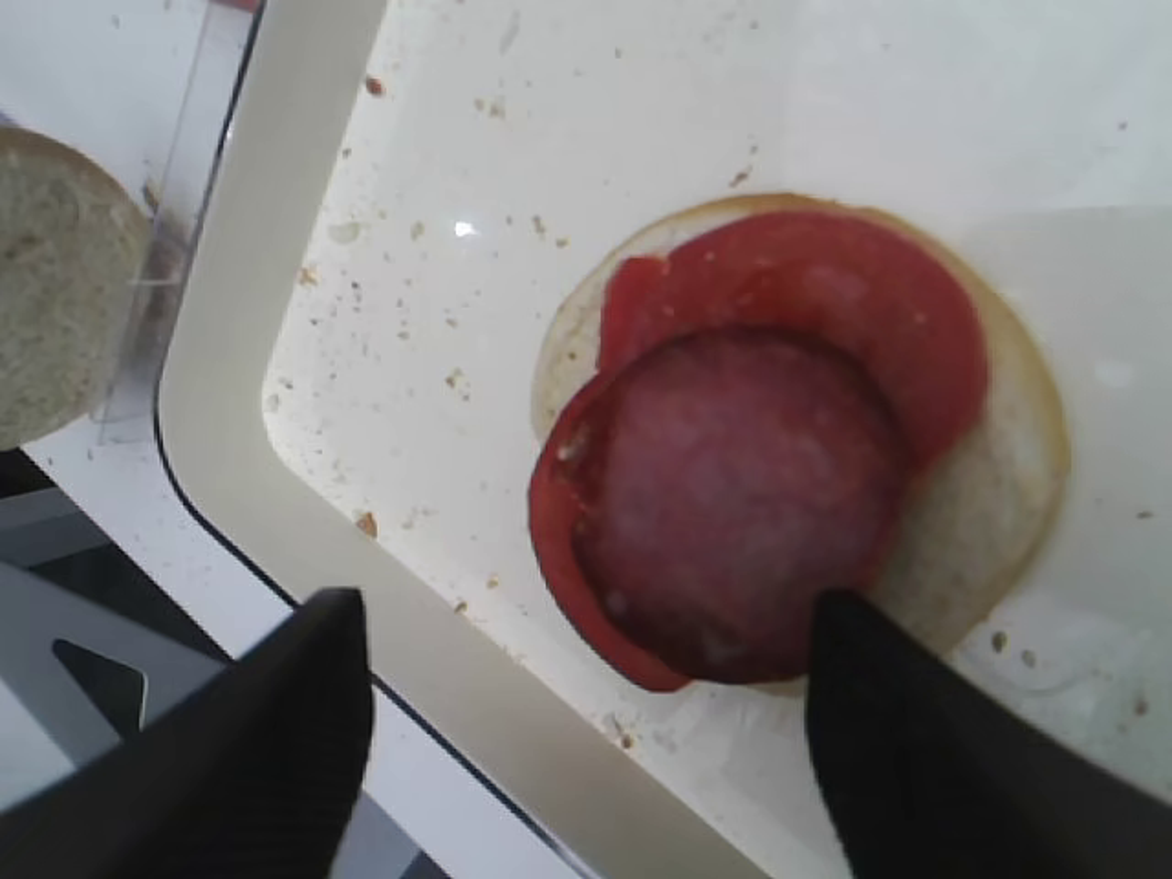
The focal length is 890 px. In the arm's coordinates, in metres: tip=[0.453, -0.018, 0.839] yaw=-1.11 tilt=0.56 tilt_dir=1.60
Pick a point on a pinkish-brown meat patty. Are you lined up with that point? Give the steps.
Pinkish-brown meat patty: at (742, 495)
Going straight down, the gripper lands at: (679, 591)
Error right in the image ≈ 0.011 m
Error up in the image ≈ 0.017 m
Image right, in the arm's axes = (cos(yaw), sin(yaw)) = (cos(-1.11), sin(-1.11)) = (0.445, -0.896)
Image up, in the arm's axes = (-sin(yaw), cos(yaw)) = (0.896, 0.445)
Move = error right × image right + error up × image up = 0.011 × (0.445, -0.896) + 0.017 × (0.896, 0.445) = (0.020, -0.002) m
Goal = tip + move = (0.453, -0.018) + (0.020, -0.002) = (0.473, -0.020) m
Distance to move = √(0.020² + (-0.002)²) = 0.02010 m
Lined up (within 0.02 m)? 0.02010 ≥ 0.02, so no
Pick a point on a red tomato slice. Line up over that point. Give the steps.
Red tomato slice: at (861, 292)
Going straight down, the gripper lands at: (679, 591)
Error right in the image ≈ 0.024 m
Error up in the image ≈ 0.048 m
Image right, in the arm's axes = (cos(yaw), sin(yaw)) = (cos(-1.11), sin(-1.11)) = (0.445, -0.896)
Image up, in the arm's axes = (-sin(yaw), cos(yaw)) = (0.896, 0.445)
Move = error right × image right + error up × image up = 0.024 × (0.445, -0.896) + 0.048 × (0.896, 0.445) = (0.054, 0.000) m
Goal = tip + move = (0.453, -0.018) + (0.054, 0.000) = (0.507, -0.018) m
Distance to move = √(0.054² + 0.000²) = 0.054 m
Lined up before moving (within 0.02 m)? 0.054 ≥ 0.02, so no
